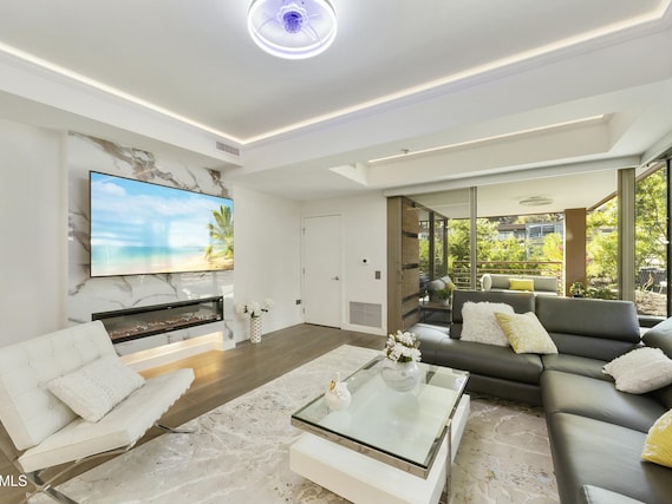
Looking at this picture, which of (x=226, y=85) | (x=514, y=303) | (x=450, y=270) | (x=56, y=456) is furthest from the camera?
(x=450, y=270)

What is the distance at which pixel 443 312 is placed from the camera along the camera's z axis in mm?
4590

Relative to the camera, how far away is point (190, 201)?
3.60 meters

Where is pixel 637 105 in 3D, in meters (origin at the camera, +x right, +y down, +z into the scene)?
(2.20, -1.07, 2.29)

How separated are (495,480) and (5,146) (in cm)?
450

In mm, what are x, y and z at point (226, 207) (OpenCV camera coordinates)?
(-1569, -633, 4084)

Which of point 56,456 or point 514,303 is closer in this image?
point 56,456

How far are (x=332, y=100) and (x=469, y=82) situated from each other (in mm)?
1148

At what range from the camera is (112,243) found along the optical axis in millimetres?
2831

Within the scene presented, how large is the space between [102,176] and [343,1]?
2646mm

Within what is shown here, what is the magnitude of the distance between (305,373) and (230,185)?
9.30 ft

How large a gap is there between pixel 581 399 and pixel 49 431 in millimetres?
3154

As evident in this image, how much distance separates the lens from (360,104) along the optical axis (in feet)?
9.32

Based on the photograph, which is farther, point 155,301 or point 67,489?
point 155,301

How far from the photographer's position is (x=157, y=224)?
322 centimetres

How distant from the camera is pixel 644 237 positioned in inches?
139

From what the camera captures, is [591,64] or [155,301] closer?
[591,64]

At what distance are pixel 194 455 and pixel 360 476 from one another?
1.19 m

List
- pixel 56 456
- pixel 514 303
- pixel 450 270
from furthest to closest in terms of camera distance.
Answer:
pixel 450 270
pixel 514 303
pixel 56 456

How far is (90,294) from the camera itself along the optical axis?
278 cm

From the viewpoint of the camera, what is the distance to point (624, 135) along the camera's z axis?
2.87 metres

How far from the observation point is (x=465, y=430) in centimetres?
231

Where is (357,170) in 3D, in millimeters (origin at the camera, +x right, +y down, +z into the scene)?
(295, -1201, 4373)
